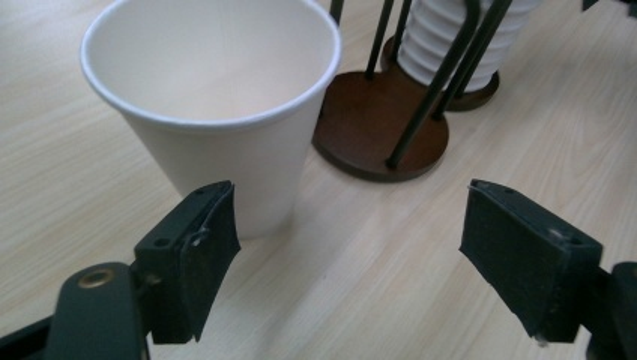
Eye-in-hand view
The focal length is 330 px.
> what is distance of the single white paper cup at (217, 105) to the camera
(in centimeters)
around 17 centimeters
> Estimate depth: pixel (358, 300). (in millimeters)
around 173 millimeters
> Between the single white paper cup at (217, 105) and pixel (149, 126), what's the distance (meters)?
around 0.08 meters
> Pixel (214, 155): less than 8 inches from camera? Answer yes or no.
yes
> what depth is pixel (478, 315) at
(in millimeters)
around 175 millimeters
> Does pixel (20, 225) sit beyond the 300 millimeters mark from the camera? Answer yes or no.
no
